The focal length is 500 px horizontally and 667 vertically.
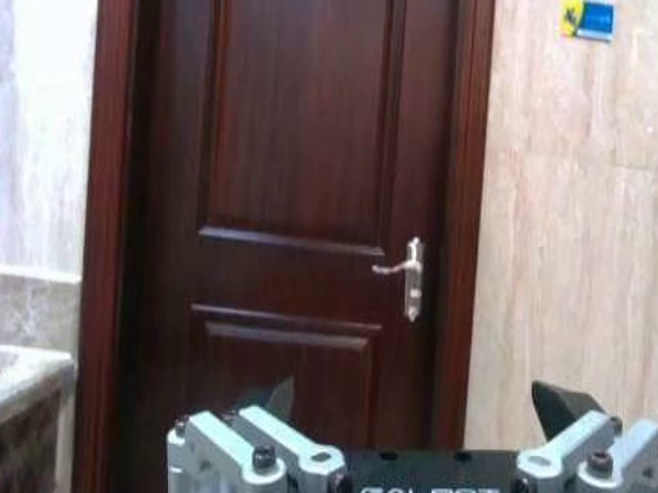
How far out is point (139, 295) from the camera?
45.09 inches

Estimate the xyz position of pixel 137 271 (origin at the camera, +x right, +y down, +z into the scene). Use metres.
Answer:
(-0.402, 0.039, 1.133)

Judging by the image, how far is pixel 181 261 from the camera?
3.796 feet

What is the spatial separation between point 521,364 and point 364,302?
359 millimetres

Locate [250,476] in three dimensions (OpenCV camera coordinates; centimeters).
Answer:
(-1.9, 4.3, 13.0)

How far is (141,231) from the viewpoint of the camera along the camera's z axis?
1.134 metres

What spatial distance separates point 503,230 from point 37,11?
3.314 ft

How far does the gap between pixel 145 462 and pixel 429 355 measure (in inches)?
25.54

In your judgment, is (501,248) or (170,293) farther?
(170,293)

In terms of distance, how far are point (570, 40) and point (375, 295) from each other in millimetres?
606

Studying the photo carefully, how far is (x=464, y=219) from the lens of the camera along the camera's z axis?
1.027 metres

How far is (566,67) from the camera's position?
1.037 m

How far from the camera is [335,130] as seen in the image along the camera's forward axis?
1148mm

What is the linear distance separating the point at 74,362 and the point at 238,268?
13.36 inches

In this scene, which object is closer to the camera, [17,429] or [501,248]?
[17,429]

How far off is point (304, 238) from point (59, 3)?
606mm

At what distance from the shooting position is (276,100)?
1151 millimetres

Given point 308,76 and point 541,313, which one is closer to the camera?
point 541,313

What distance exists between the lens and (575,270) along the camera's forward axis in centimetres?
103.8

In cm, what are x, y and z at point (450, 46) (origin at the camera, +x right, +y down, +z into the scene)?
(28.3, -34.6, 112.3)

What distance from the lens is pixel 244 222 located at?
45.46 inches
